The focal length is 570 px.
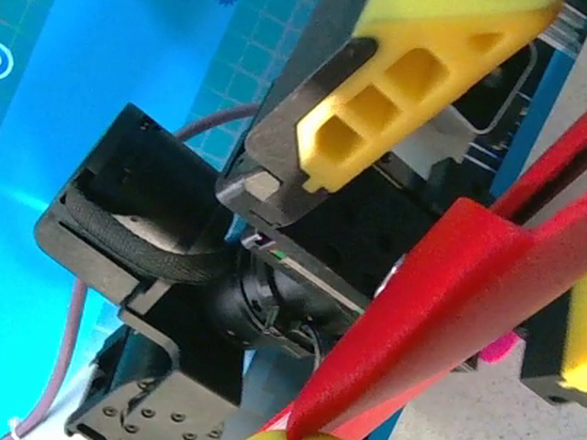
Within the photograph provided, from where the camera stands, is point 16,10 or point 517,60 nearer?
point 517,60

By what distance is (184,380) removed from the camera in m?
0.241

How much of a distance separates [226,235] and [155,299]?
0.043 meters

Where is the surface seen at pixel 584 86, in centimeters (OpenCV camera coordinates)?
(34.7, -15.8, 68.7)

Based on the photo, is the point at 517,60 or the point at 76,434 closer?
the point at 517,60

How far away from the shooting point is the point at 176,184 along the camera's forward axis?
225 mm

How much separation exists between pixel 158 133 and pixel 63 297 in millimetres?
544

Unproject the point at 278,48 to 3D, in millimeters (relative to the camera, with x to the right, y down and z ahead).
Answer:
(-18, -213, 724)

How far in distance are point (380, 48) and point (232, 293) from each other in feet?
0.476

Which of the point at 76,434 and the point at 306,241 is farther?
the point at 76,434

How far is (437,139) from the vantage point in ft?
0.710

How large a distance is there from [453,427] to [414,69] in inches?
23.19

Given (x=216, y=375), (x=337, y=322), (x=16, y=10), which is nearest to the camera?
(x=337, y=322)

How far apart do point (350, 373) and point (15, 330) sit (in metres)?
0.708

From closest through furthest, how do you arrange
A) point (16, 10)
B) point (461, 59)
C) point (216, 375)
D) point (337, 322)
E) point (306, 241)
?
point (461, 59) < point (306, 241) < point (337, 322) < point (216, 375) < point (16, 10)

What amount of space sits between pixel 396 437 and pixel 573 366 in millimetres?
597

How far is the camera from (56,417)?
291mm

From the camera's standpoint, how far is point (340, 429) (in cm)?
9.5

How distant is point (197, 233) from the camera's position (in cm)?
22.8

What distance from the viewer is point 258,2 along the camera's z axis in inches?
28.09

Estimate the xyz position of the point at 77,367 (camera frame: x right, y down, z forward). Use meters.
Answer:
(-0.254, 0.174, 0.658)

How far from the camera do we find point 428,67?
0.401ft

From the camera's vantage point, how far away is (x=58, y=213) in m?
0.223
